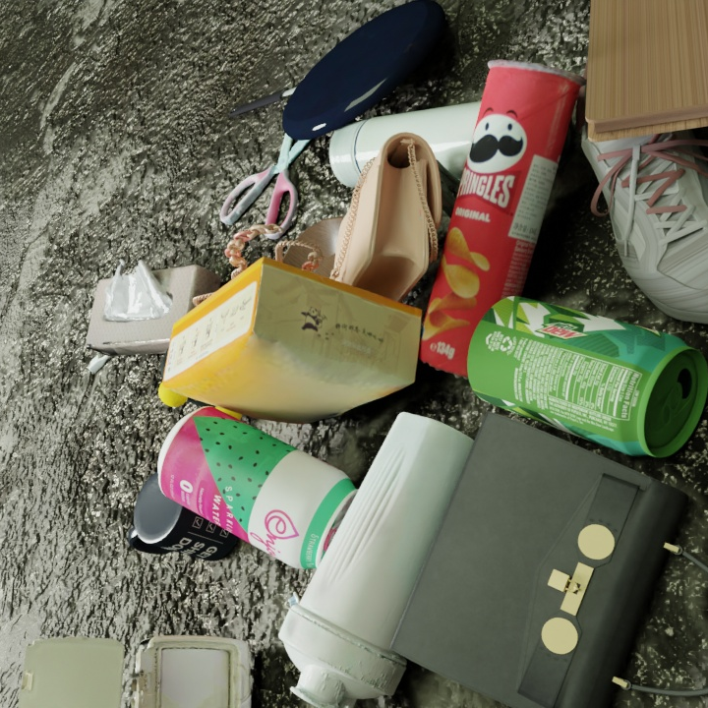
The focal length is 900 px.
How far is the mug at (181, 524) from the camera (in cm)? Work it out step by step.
Opposite edges: (142, 486), (230, 554)
Physical span across the line of sight ≈ 10.7 cm
Apparent span = sqrt((230 - 142)^2 + (554 - 486)^2) = 111 px
Depth = focal length * physical span / apparent span = 900 * 10.7 / 111 = 86.8 cm
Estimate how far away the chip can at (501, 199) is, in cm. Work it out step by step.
Opposite edges: (537, 64), (457, 375)
Physical span across the line of sight ≈ 24.6 cm
Apparent span = sqrt((537 - 457)^2 + (375 - 64)^2) = 321 px
Depth = focal length * physical span / apparent span = 900 * 24.6 / 321 = 69.0 cm
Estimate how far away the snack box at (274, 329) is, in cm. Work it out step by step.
Opposite edges: (172, 327), (416, 373)
Physical span across the line of sight ≈ 20.8 cm
Apparent span = sqrt((416 - 172)^2 + (373 - 327)^2) = 248 px
Depth = focal length * physical span / apparent span = 900 * 20.8 / 248 = 75.5 cm
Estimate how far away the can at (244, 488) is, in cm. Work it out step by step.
Opposite edges: (165, 440), (335, 531)
Physical span across the line of sight ≈ 16.3 cm
Apparent span = sqrt((335 - 165)^2 + (531 - 440)^2) = 193 px
Depth = focal length * physical span / apparent span = 900 * 16.3 / 193 = 76.0 cm
